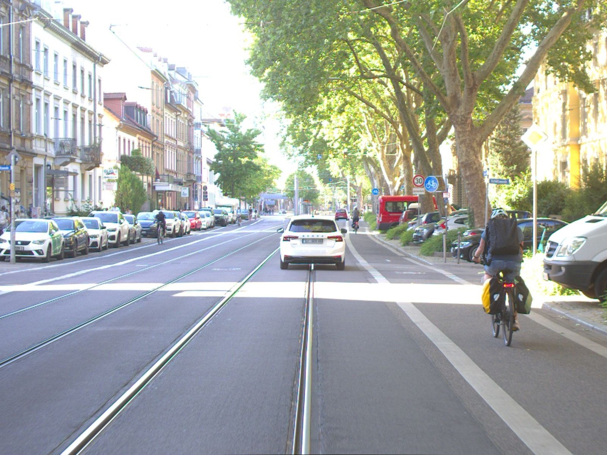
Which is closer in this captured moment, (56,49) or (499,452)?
(499,452)

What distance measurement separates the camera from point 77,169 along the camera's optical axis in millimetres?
73429

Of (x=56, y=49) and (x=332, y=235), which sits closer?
(x=332, y=235)

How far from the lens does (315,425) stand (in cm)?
928

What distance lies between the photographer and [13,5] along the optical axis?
63.3m

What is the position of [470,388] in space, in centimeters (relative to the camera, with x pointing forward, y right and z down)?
(1179, 152, 146)

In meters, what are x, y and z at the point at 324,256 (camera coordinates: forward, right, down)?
(33.17, 0.53, 0.72)

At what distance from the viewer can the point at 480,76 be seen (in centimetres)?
4660

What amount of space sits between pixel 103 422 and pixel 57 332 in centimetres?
731

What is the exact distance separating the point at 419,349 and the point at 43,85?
56854mm

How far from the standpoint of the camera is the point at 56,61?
7517 centimetres

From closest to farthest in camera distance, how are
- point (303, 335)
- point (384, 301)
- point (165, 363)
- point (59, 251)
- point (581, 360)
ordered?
point (165, 363) < point (581, 360) < point (303, 335) < point (384, 301) < point (59, 251)

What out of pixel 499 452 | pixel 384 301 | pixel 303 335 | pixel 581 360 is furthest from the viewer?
pixel 384 301

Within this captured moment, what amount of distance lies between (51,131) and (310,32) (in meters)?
29.5

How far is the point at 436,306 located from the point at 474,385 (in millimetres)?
9746

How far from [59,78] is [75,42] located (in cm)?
586

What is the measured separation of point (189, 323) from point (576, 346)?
17.3ft

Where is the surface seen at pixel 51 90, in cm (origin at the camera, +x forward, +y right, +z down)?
(7170, -1388, -752)

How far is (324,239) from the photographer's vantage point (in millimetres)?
33279

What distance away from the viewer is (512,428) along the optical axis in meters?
9.57

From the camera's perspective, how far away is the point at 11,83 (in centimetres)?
6340

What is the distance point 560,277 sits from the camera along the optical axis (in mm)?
20700

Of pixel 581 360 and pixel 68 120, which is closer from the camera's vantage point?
pixel 581 360
